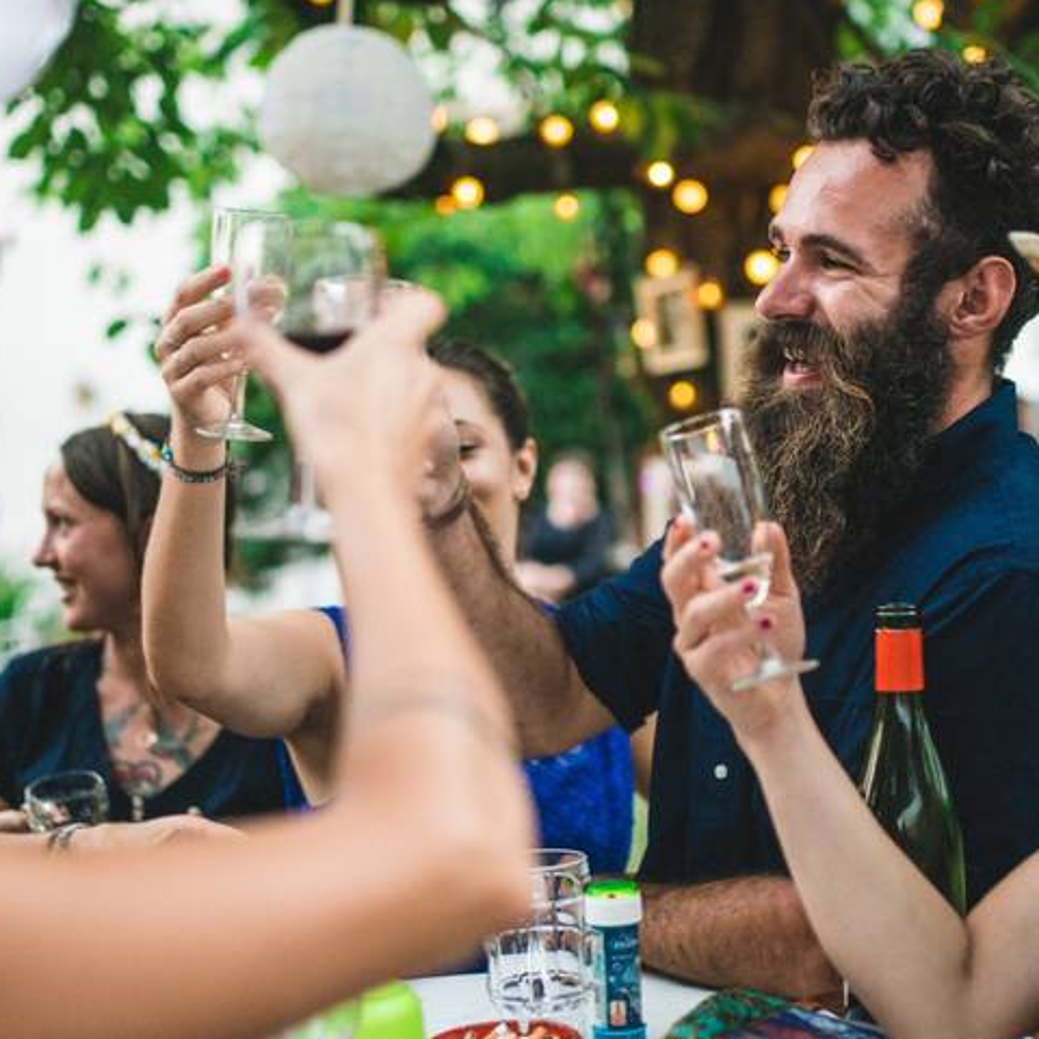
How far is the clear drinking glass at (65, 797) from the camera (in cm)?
239.5
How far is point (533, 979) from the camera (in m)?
2.061
